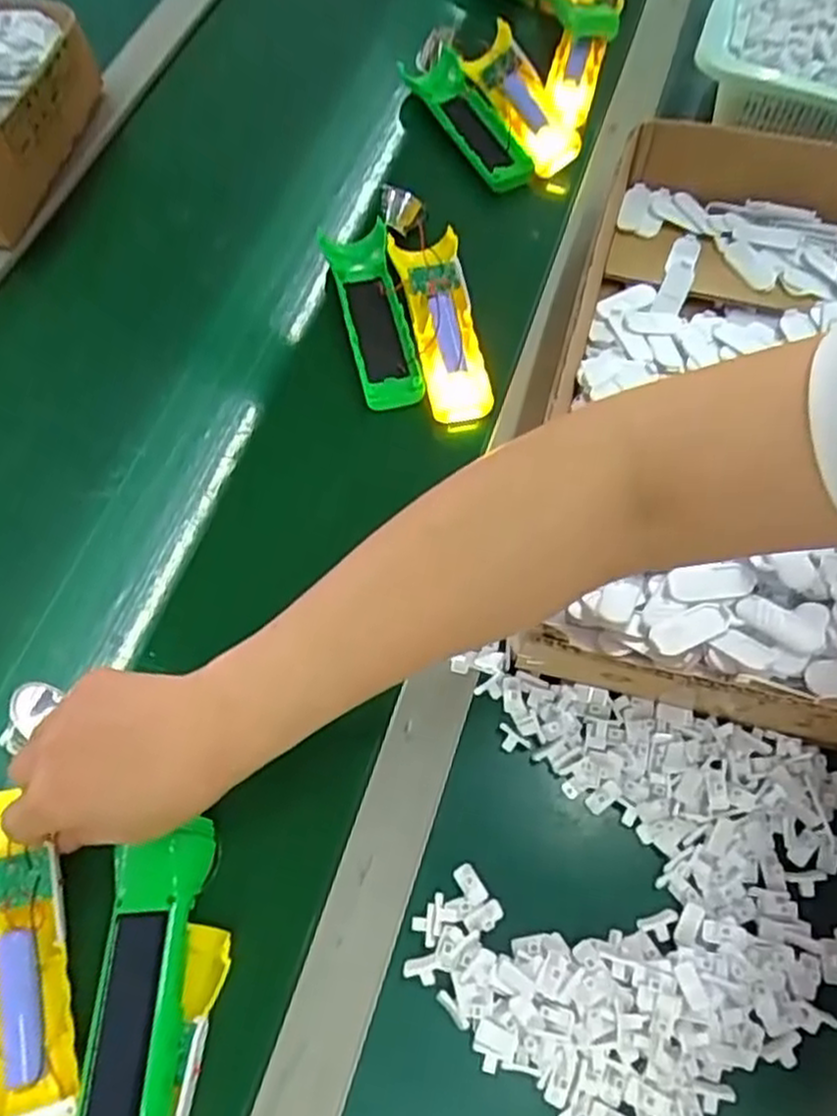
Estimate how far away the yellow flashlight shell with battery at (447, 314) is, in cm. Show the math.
Endpoints: (423, 246), (463, 424)
True size ≈ 13.3 cm
Apparent size = √((463 − 423)² + (424 − 246)²) = 182 px
Focal length ≈ 770 px
Distance from the camera = focal length × true size / apparent size = 770 × 13.3 / 182 = 56.3 cm
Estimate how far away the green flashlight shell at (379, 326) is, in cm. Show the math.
Endpoints: (353, 241), (402, 408)
True size ≈ 12.8 cm
Apparent size = √((402 − 353)² + (408 − 241)²) = 174 px
Distance from the camera = focal length × true size / apparent size = 770 × 12.8 / 174 = 56.6 cm
